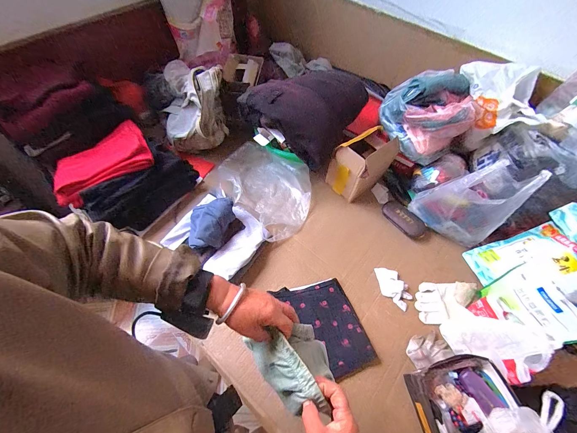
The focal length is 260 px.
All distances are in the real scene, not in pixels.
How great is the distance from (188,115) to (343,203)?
69.9 centimetres

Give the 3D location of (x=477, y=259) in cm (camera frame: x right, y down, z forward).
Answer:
(65.5, 15.0, 89.7)

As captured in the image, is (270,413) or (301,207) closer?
(270,413)

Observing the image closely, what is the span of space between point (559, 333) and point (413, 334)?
326mm

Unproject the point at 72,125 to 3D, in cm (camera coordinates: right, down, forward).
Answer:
(-83.4, -35.2, 99.6)

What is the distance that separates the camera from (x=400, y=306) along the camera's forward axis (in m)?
0.83

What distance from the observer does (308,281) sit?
861mm

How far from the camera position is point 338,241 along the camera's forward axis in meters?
0.94

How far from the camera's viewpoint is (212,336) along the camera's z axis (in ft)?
2.54

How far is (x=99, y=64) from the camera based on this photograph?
113.1cm

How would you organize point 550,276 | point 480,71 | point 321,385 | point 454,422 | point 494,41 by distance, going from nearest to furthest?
point 321,385, point 454,422, point 550,276, point 480,71, point 494,41

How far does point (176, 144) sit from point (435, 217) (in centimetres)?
104.1

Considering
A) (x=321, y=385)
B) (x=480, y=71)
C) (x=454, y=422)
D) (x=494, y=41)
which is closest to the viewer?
(x=321, y=385)

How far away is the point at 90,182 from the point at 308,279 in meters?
0.78

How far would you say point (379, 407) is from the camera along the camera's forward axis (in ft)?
2.27

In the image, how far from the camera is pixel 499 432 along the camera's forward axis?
0.57m

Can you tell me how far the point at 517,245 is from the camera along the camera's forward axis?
2.760 feet

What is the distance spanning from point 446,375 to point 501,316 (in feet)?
0.77

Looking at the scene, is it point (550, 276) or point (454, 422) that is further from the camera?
point (550, 276)

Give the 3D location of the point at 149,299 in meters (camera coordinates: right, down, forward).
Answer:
(-0.193, 0.115, 0.358)

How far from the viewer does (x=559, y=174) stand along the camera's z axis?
0.74m

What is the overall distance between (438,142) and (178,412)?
1017 millimetres

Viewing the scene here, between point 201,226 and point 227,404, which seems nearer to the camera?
point 227,404
